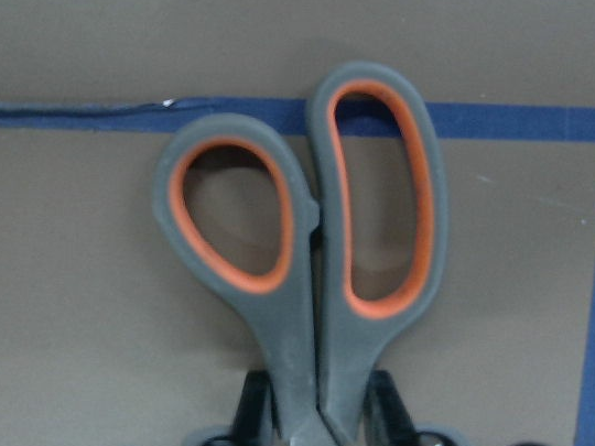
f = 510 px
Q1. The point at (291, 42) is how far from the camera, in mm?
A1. The point at (291, 42) sits about 138 millimetres away.

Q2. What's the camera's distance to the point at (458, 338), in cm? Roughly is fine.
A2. I'd estimate 16 centimetres.

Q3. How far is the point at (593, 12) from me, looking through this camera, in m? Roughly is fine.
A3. Close to 0.15 metres.

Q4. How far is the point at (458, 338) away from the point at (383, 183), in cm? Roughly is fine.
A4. roughly 5 centimetres

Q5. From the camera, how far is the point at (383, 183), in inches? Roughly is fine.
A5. Somewhere near 6 inches.

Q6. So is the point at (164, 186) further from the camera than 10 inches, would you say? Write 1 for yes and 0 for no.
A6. 0

